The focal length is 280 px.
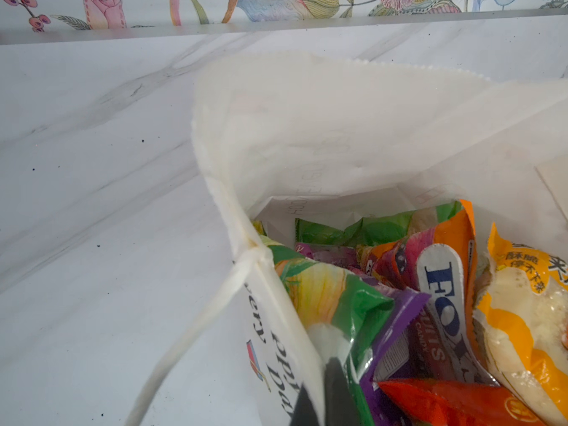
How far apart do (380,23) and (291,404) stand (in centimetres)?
54.5

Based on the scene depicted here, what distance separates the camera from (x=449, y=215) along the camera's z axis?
0.158m

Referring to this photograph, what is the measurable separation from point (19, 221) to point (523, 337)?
446 mm

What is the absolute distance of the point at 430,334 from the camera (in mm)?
143

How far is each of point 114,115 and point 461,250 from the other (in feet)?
1.346

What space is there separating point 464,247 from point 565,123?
67mm

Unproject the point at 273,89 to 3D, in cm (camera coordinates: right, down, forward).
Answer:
(-0.2, -3.3, 8.2)

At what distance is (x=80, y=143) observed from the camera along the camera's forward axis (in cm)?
37.2

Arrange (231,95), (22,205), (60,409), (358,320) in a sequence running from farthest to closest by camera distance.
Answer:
(22,205) > (60,409) > (358,320) > (231,95)

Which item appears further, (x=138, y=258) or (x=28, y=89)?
(x=28, y=89)

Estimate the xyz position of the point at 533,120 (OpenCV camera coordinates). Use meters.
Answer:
(0.111, -0.038, 0.110)

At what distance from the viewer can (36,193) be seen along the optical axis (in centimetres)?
35.1

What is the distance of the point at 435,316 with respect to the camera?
140 millimetres

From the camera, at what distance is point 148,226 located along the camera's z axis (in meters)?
0.343

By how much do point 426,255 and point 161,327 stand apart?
27.4cm

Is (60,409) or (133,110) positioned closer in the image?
(60,409)

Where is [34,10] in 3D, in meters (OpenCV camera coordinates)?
(-0.318, -0.246, 0.420)

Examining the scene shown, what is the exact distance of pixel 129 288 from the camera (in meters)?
0.322

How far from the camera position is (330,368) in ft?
0.279

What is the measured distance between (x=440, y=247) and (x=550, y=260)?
0.188ft

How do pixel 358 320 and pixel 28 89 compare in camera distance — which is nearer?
pixel 358 320

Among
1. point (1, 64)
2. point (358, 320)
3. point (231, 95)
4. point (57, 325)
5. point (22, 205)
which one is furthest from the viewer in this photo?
point (1, 64)

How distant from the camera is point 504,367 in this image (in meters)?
0.113
